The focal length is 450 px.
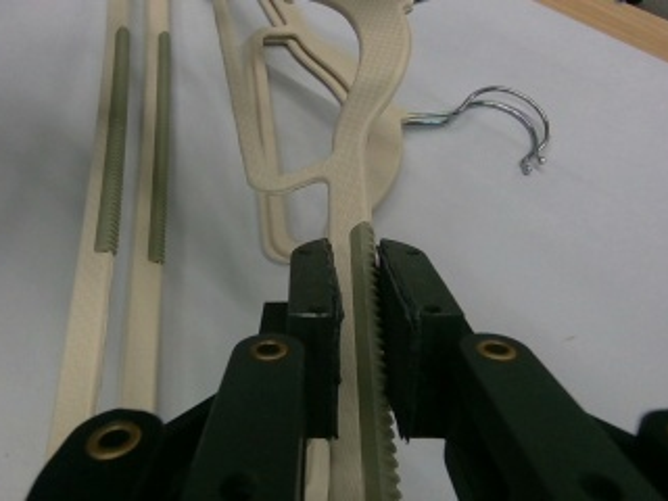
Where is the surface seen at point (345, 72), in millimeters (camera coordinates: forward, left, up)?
(257, -6, 101)

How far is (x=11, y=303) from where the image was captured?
0.17 metres

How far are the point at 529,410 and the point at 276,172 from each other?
0.577 ft

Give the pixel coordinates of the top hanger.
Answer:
(374, 94)

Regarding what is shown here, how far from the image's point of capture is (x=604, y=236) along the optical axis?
221 mm

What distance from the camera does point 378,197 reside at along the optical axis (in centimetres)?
21.3

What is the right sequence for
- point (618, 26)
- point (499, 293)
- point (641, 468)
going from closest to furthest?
point (641, 468) < point (499, 293) < point (618, 26)

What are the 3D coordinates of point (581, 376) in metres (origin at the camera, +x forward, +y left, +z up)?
(0.183, -0.098, -0.050)

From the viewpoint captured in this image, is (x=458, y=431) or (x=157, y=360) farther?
(x=157, y=360)

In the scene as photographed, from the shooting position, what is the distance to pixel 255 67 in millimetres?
252

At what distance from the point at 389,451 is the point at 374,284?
3.3cm

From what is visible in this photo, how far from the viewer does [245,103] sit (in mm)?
239

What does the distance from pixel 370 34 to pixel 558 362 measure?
145 millimetres

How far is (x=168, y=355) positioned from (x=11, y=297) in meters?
0.07

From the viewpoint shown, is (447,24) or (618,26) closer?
(447,24)

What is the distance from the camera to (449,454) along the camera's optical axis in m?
0.08

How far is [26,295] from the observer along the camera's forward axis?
17.1 centimetres

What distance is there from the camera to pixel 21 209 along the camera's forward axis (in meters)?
0.19
